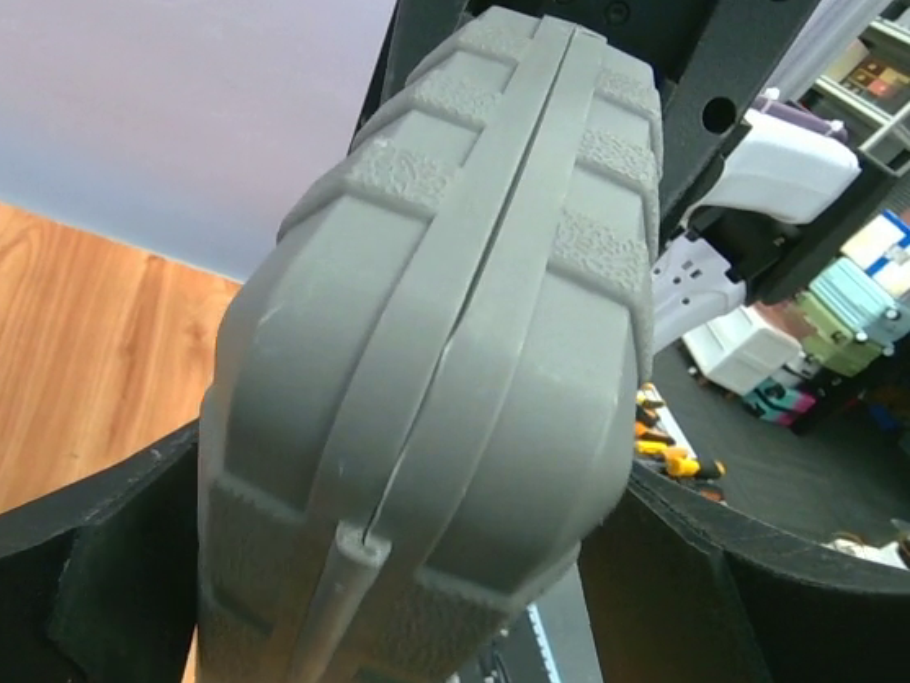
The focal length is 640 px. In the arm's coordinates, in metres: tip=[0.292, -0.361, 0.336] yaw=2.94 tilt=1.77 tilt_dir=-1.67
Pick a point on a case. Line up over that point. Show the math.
Case: pixel (437, 345)
Going straight down, the gripper lands at: (394, 434)
Gap right in the image ≈ -0.028 m (as if seen from straight overhead; perspective puts the point's pixel right of the landing spot)
Gap up in the image ≈ -0.062 m (as if seen from straight overhead; perspective puts the point's pixel above the landing spot)
Image right, in the arm's axes = (cos(yaw), sin(yaw)) = (cos(2.94), sin(2.94)) = (-0.980, 0.200)
Image up, in the arm's axes = (-sin(yaw), cos(yaw)) = (-0.200, -0.980)
Move = gap right · image right + gap up · image up = -0.028 · (-0.980, 0.200) + (-0.062) · (-0.200, -0.980) = (0.040, 0.055) m
Target = tip + move = (0.292, -0.361) + (0.040, 0.055) = (0.332, -0.306) m
Length of the move = √(0.040² + 0.055²) = 0.068 m
Lined up before the move (within 0.02 m)? 0.068 ≥ 0.02, so no
